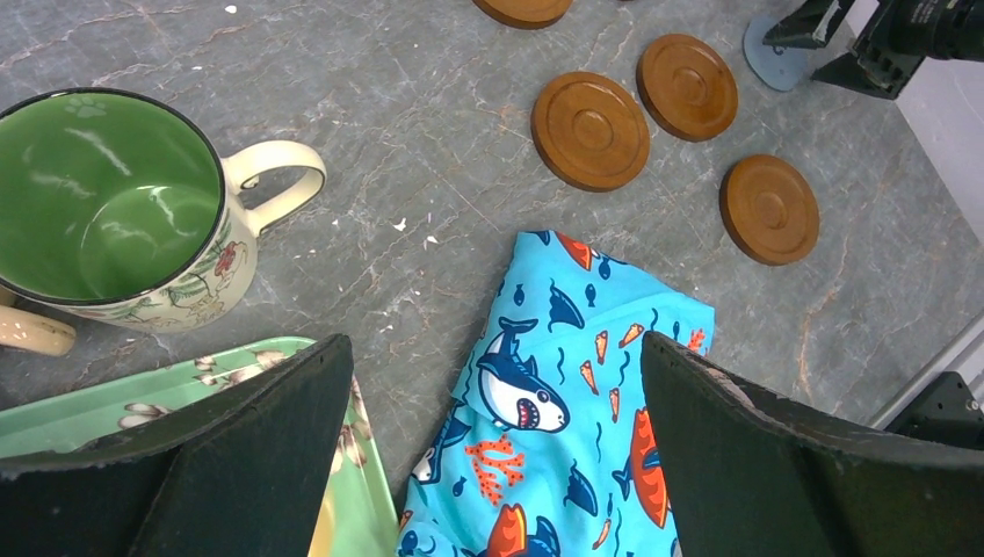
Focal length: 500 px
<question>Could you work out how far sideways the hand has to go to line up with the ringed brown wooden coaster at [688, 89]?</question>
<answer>18.6 cm right</answer>
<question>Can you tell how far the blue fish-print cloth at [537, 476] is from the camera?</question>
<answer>approximately 33.1 cm</answer>
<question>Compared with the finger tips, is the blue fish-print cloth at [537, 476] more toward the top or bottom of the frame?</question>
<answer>bottom</answer>
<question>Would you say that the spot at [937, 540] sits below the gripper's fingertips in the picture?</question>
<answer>yes</answer>
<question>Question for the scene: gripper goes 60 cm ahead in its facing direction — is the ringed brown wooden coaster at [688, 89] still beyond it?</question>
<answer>no</answer>
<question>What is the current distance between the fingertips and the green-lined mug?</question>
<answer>approximately 28.3 cm</answer>
